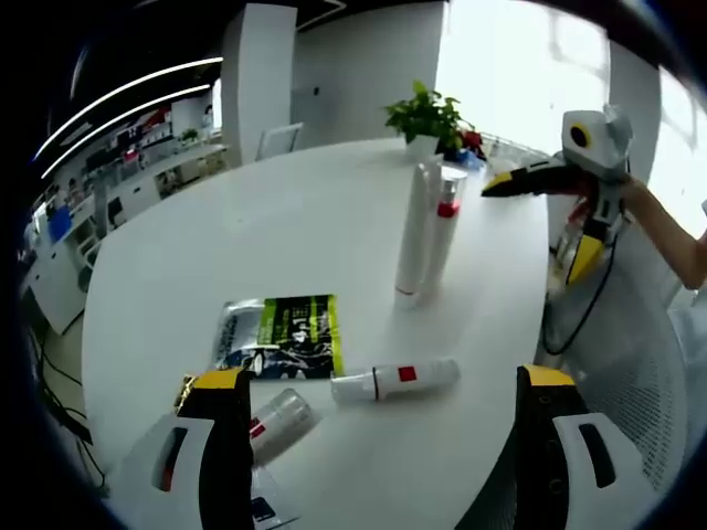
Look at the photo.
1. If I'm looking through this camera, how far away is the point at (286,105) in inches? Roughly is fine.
85 in.
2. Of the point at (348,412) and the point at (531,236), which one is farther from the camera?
The point at (531,236).
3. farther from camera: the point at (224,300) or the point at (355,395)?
The point at (224,300).
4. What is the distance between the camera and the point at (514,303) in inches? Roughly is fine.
12 in.
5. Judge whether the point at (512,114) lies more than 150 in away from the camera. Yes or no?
No.
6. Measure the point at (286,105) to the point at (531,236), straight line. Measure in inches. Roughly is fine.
116 in.
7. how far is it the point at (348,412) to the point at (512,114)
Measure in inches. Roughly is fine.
100 in.
